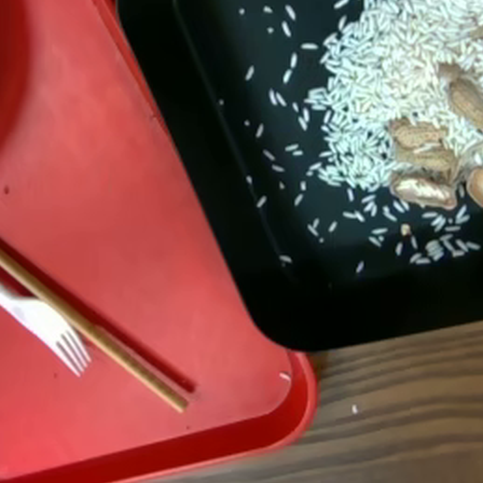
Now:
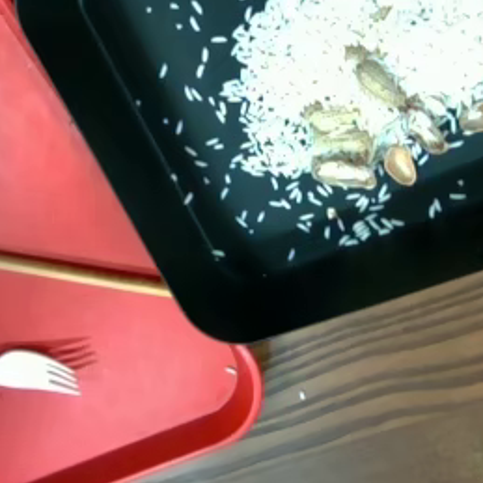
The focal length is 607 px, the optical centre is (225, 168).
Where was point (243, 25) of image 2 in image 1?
[335, 33]
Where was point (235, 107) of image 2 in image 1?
[319, 115]
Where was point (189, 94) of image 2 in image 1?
[273, 98]
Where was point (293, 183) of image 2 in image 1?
[369, 196]
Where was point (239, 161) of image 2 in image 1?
[317, 169]
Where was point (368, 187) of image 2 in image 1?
[447, 207]
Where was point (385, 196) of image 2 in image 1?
[463, 218]
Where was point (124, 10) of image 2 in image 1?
[217, 10]
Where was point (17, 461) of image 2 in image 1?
[64, 441]
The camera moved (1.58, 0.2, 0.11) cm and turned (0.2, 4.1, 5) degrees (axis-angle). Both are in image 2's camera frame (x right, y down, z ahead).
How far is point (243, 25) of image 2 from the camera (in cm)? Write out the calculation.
Same point in image 1: (335, 33)
Lens distortion: small
Without the rotation = (335, 33) rotated by (-0.2, -4.1, -5) degrees = (279, 29)
Parallax in x = 279 - 243 = 36 px
Pixels from centre = 279 - 225 = 54 px
Depth = (focal length × move right - pixels from centre × move ahead) / parallax = (607 × 1.58 - 54 × 0.11) / 36 = (959.06 - 5.94) / 36 = 953.12 / 36 = 26.5 cm
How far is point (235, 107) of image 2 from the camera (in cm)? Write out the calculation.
Same point in image 1: (319, 115)
Lens distortion: small
Without the rotation = (319, 115) rotated by (-0.2, -4.1, -5) degrees = (270, 112)
Parallax in x = 270 - 235 = 35 px
Pixels from centre = 270 - 225 = 45 px
Depth = (focal length × move right - pixels from centre × move ahead) / parallax = (607 × 1.58 - 45 × 0.11) / 35 = (959.06 - 4.95) / 35 = 954.11 / 35 = 27.3 cm
